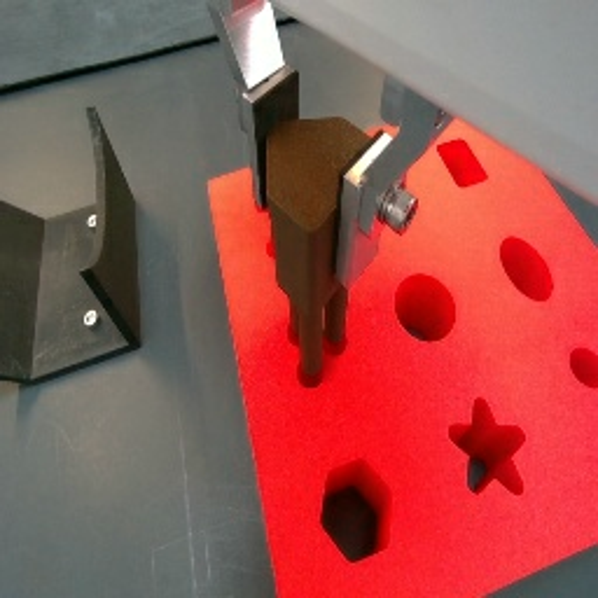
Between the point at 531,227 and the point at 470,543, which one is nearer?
the point at 470,543

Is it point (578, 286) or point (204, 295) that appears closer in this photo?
point (578, 286)

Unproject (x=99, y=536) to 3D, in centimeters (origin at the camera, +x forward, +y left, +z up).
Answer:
(21.6, 11.6, -10.7)

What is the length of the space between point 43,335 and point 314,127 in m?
0.243

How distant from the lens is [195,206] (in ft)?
1.055

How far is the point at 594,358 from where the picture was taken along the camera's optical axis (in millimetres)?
198

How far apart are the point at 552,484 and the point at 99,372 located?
0.912ft

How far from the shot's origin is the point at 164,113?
1.240 ft

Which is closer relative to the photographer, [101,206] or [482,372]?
[482,372]

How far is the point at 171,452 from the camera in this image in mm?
235

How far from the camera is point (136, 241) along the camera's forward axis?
308mm

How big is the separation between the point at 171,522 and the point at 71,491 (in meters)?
0.068

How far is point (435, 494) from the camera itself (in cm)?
17.1

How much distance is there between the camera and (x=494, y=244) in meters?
0.230

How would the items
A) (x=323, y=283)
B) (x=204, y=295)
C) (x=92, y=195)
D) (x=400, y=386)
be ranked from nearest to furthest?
(x=323, y=283)
(x=400, y=386)
(x=204, y=295)
(x=92, y=195)

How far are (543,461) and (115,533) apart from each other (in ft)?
0.774

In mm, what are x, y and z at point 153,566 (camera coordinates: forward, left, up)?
(208, 80, -116)

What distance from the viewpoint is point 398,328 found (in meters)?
0.209

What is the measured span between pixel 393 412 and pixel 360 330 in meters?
0.039

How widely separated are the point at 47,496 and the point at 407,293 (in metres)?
0.247

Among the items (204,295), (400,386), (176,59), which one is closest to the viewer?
(400,386)

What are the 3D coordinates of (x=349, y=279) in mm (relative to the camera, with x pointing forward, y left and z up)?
(141, -22, 6)

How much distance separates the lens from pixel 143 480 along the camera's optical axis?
0.229m
